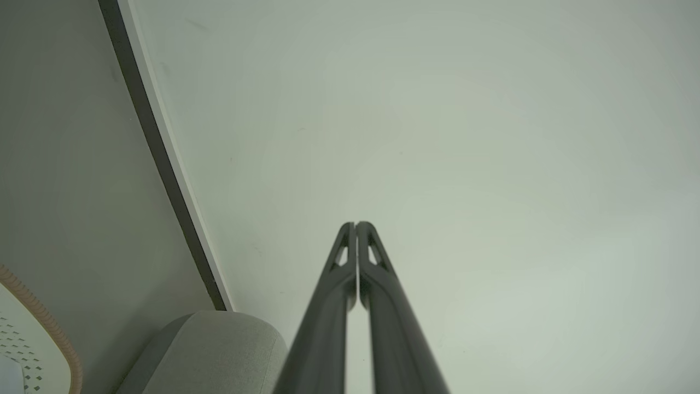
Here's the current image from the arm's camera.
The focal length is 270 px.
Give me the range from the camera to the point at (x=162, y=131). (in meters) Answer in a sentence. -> The camera is separated from the point at (x=162, y=131) by 0.615 m.
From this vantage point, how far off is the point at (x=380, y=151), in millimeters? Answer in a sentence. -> The depth of the point at (x=380, y=151) is 643 mm.
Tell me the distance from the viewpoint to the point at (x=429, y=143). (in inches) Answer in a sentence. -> The distance between the lens and the point at (x=429, y=143) is 24.7 in.
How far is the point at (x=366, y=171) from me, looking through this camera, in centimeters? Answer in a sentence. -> The range from the camera to the point at (x=366, y=171) is 66.9 cm.
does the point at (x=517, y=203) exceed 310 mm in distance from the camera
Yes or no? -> Yes.
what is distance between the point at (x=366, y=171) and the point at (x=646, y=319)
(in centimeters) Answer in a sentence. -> distance from the point at (x=366, y=171) to the point at (x=646, y=319) is roughly 120.1 cm
